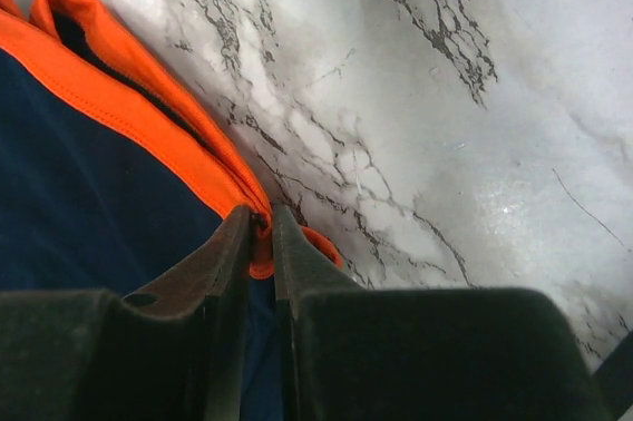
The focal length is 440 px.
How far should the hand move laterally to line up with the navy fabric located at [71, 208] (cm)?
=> Left 8.5 centimeters
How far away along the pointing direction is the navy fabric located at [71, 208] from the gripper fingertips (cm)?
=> 2.6 centimeters
